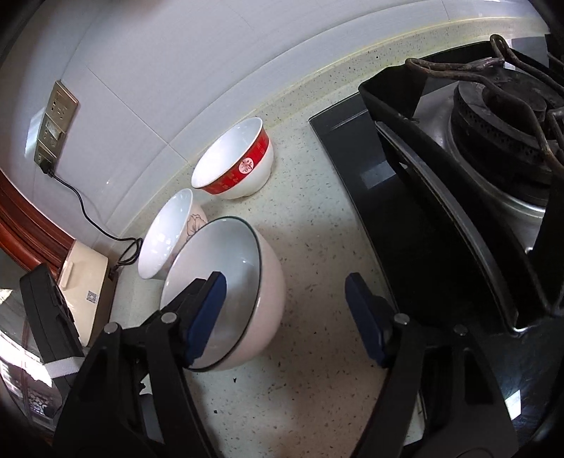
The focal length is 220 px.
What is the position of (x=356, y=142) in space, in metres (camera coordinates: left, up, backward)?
(-0.071, 0.079, -0.197)

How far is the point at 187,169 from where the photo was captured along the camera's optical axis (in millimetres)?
364

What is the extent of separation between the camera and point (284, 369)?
12.5 centimetres

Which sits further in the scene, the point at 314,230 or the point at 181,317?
the point at 314,230

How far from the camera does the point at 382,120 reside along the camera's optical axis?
0.493 ft

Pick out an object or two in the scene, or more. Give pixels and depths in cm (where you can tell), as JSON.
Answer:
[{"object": "black gas stove", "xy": [476, 197]}, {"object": "cream appliance", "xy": [88, 282]}, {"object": "flower-patterned white bowl", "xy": [169, 232], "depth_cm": 25.0}, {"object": "dark-rimmed bowl", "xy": [240, 278], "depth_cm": 16.3}, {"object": "wall socket", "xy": [55, 123]}]

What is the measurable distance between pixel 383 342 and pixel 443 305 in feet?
0.19

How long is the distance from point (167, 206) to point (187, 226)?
0.09 meters

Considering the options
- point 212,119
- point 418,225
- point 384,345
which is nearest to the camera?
point 384,345

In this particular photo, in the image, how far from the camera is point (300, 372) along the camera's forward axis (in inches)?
4.67

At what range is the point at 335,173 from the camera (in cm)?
20.2

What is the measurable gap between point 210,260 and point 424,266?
15.7 centimetres

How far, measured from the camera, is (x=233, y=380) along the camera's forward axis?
0.451 feet

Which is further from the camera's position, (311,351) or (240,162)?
(240,162)

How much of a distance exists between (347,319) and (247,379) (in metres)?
0.09

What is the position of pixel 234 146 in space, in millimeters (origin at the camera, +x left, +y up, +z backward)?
(67, 97, -265)

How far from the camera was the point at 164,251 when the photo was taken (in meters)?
0.24

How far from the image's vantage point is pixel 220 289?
0.10m
